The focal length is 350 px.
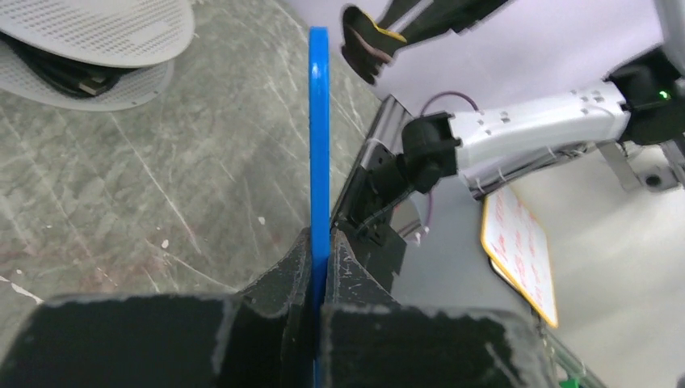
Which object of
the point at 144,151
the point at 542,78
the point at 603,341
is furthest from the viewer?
the point at 603,341

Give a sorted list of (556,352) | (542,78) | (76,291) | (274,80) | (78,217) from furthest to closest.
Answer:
(556,352) → (542,78) → (274,80) → (78,217) → (76,291)

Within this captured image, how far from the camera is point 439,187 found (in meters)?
0.71

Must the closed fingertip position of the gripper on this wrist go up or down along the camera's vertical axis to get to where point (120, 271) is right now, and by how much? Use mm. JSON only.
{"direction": "down", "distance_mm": 42}

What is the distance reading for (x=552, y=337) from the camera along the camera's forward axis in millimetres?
712

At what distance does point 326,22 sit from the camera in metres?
0.69

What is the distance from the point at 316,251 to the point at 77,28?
0.30 metres

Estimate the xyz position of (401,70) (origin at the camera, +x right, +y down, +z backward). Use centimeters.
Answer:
(12.2, -25.7, -71.4)

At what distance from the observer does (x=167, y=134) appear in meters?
0.36

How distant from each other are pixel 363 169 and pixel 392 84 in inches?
10.95

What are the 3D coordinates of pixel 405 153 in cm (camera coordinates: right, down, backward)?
(8.5, -5.6, -46.8)

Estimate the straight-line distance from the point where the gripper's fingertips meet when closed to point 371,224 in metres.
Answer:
0.35

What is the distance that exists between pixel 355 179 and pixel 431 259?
18.8cm

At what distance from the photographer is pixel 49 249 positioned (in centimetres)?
25.2

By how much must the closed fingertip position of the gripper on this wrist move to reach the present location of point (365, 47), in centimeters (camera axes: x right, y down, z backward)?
(2.1, -10.9, -6.5)

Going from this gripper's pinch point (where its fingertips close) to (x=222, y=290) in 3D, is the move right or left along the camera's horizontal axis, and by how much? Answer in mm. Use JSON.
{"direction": "left", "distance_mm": 105}

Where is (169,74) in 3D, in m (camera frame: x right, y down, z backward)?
(-0.194, -0.137, -0.390)

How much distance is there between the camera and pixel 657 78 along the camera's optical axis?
39.2cm

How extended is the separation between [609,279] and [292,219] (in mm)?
1040

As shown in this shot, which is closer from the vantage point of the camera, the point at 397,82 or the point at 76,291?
the point at 76,291

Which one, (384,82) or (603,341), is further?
(603,341)

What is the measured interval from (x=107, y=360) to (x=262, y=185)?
1.269 ft

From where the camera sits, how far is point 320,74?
9.1 centimetres

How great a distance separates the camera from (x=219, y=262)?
0.33 meters

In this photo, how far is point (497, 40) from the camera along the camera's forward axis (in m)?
0.63

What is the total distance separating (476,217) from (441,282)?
0.852ft

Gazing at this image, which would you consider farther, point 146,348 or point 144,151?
point 144,151
